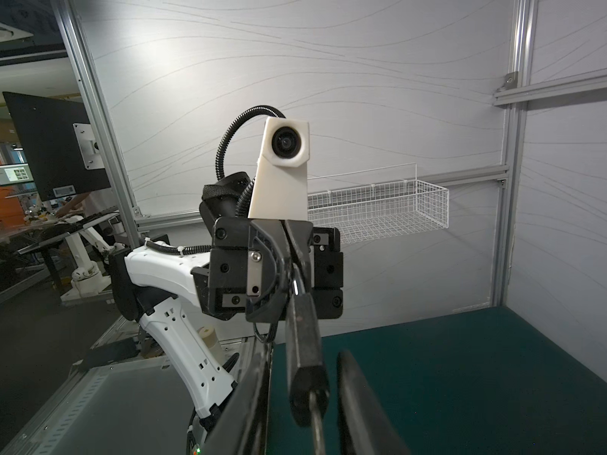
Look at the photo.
> Point (521,126) — depth?
25.5 inches.
> Let me check the distance from point (413,312) to point (393,43).
28.0 inches.
> Depth check: which is nearer the camera, point (413,312) or point (469,344)?
Point (469,344).
> Compute the depth of point (393,43) in camera coordinates.
23.8 inches.
> What's the z-distance of point (242,237) from the camera?
7.2 inches.
> which one is more distant point (604,237) or point (512,338)
Point (512,338).
